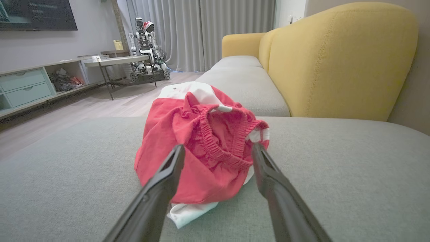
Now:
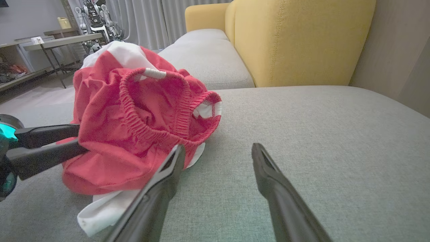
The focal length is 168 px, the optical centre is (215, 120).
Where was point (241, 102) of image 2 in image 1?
[283, 131]
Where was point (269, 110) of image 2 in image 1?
[310, 140]
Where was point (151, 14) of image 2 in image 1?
[190, 40]
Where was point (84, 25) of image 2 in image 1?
[134, 48]
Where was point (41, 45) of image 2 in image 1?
[99, 63]
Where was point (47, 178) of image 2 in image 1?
[129, 178]
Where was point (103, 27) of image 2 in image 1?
[150, 50]
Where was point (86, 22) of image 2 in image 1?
[136, 45]
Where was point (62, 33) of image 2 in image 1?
[116, 53]
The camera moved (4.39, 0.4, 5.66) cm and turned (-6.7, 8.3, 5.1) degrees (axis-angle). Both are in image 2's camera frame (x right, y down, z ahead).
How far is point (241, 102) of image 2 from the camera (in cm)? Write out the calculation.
Match in image 1: (283, 131)
Lens distortion: small
With the camera's turn undone = (283, 131) rotated by (6.7, -8.3, -5.1) degrees = (256, 107)
Shift in x = 256 - 241 = 15 px
Pixels from centre = 256 - 215 = 41 px
Depth = (focal length * move right - pixels from centre * move ahead) / shift = (168 * 4.39 - 41 * 5.66) / 15 = (737.52 - 232.06) / 15 = 505.46 / 15 = 33.7 cm
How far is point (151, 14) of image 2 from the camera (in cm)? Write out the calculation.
Match in image 1: (190, 40)
Lens distortion: small
With the camera's turn undone = (190, 40) rotated by (6.7, -8.3, -5.1) degrees = (153, 15)
Shift in x = 153 - 151 = 2 px, too small to triangulate
Depth by eye: about 293.4 cm
